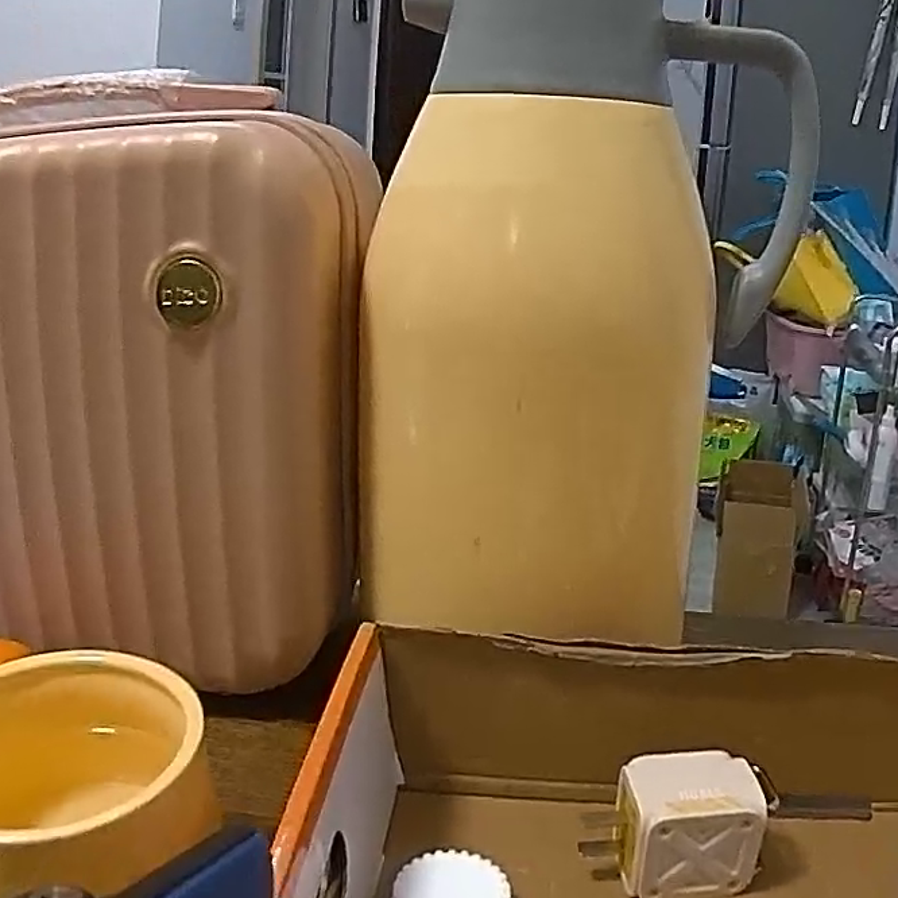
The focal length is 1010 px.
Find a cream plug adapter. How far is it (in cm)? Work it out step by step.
Location: (691, 828)
Opposite edges: (614, 833), (769, 815)
Size in pixels = √((769 - 614)² + (833 - 815)²) = 156 px
True size ≈ 5.0 cm
Distance = focal length · true size / size in pixels = 1010 · 5.0 / 156 = 32.4 cm
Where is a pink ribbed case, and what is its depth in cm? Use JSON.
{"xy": [41, 401], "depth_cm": 33.3}
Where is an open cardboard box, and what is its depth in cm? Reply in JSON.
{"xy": [453, 711], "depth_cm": 35.4}
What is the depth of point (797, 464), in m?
2.44
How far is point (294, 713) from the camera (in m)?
0.41
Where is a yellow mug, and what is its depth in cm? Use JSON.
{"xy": [55, 788], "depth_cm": 29.0}
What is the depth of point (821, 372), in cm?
234.2
